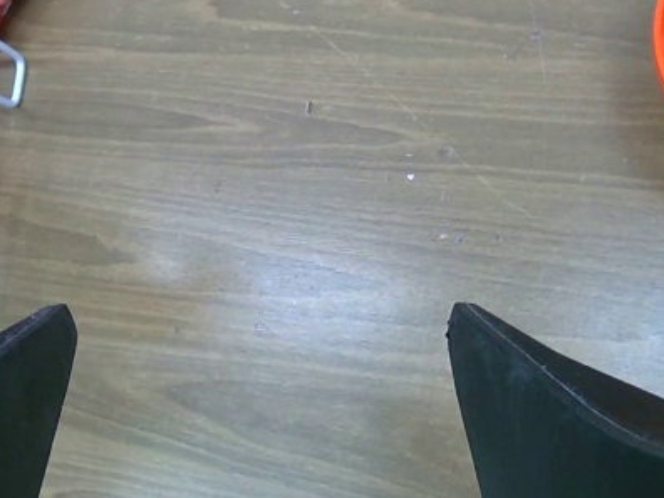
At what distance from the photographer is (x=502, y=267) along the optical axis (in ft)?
0.983

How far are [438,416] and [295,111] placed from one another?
0.166m

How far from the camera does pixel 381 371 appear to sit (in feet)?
1.002

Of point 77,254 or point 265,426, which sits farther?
point 77,254

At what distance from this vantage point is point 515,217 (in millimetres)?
302

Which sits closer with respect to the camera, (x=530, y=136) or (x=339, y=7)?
(x=530, y=136)

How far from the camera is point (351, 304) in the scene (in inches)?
12.38

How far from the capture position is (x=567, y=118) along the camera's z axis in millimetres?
304

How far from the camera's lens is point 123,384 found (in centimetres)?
33.9

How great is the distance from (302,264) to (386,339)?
2.17 inches

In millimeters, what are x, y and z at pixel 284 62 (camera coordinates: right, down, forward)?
(-26, -99, 348)

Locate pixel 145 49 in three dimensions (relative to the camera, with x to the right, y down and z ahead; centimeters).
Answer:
(-10.9, -11.6, 37.4)

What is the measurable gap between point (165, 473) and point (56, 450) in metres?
0.067

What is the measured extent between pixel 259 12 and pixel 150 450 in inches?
9.43

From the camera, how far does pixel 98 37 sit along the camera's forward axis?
15.15 inches

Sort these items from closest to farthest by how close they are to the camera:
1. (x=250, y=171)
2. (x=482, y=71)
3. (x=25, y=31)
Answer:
(x=482, y=71) → (x=250, y=171) → (x=25, y=31)

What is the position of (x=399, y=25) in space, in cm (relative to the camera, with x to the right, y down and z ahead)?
(3.4, -11.3, 33.4)

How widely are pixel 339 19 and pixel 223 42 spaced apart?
2.62 inches

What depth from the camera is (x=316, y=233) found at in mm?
325

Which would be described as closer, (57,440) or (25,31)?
(57,440)

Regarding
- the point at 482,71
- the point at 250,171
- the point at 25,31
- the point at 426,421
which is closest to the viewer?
the point at 426,421

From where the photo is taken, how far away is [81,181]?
36.9cm
